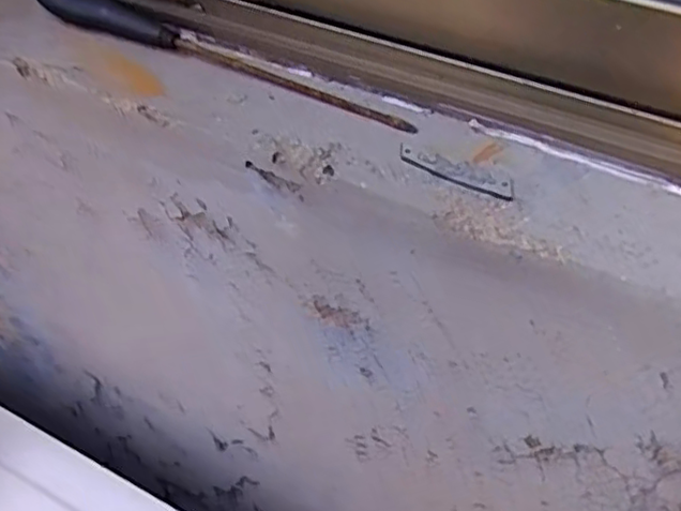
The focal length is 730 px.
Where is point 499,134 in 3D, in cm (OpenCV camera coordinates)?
(10.8, -8.2, 49.3)

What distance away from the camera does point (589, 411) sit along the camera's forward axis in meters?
0.472

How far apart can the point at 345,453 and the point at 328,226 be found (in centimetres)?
26.4

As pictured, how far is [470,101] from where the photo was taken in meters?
0.504

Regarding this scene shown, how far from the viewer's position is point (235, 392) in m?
0.700

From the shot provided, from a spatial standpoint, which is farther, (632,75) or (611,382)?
(632,75)

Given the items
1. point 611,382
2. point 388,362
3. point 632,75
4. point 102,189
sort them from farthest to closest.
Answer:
point 102,189
point 388,362
point 632,75
point 611,382

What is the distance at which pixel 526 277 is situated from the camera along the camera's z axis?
42.9 centimetres

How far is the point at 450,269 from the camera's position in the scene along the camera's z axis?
1.486 ft

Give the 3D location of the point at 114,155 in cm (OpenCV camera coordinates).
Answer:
(-17.3, -7.6, 57.4)

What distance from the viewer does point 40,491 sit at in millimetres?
704

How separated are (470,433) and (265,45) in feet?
1.129

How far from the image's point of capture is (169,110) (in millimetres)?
520

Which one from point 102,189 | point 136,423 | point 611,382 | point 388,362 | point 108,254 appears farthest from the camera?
point 136,423

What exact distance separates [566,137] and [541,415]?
190 mm

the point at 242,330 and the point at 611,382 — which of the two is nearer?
the point at 611,382

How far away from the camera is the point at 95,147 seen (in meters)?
0.580

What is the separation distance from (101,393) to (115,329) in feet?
0.469

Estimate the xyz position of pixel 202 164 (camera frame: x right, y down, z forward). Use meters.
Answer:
(-0.097, -0.064, 0.525)

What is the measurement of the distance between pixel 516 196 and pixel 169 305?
1.178 ft

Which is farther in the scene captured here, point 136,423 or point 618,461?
point 136,423

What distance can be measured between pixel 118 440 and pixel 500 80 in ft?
2.215

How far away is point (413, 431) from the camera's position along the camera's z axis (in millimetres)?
586
